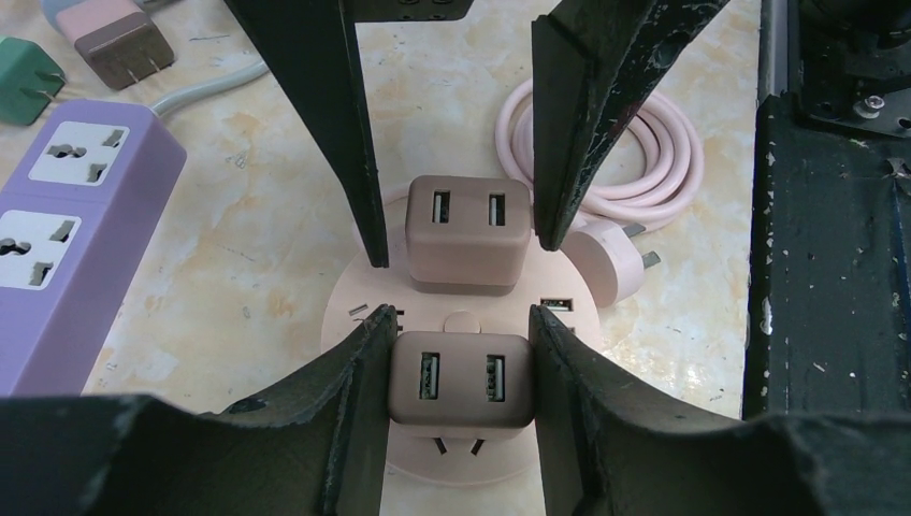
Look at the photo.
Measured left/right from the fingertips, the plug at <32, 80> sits 23cm left.
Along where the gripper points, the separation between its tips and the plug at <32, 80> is 15cm.
